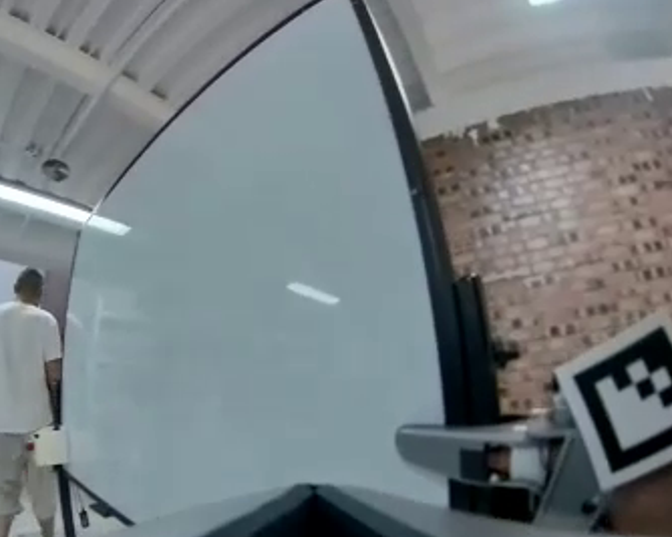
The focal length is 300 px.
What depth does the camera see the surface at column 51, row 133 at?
1.30 m.

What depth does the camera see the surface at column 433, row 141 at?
1.51 m.

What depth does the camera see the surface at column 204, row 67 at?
1.33 m.

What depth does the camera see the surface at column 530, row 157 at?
1.27 m.

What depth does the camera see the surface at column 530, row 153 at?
1.28 m.

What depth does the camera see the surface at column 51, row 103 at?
1.15 m.

